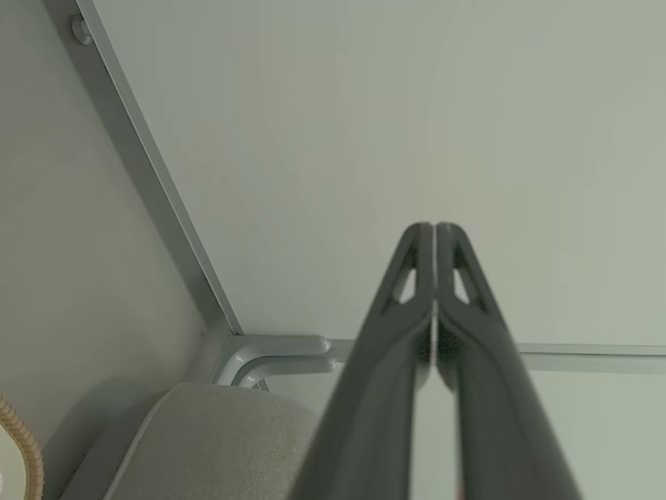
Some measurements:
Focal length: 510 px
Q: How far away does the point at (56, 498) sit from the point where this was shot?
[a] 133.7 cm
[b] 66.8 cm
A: b
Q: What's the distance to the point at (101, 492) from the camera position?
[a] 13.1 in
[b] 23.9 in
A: b
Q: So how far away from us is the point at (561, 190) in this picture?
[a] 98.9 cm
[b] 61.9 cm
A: b
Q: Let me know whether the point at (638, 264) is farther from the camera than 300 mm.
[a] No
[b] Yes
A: b
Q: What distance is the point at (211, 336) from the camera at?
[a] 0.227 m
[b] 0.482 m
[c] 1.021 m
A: c
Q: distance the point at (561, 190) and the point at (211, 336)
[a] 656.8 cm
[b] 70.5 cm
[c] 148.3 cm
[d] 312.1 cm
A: b
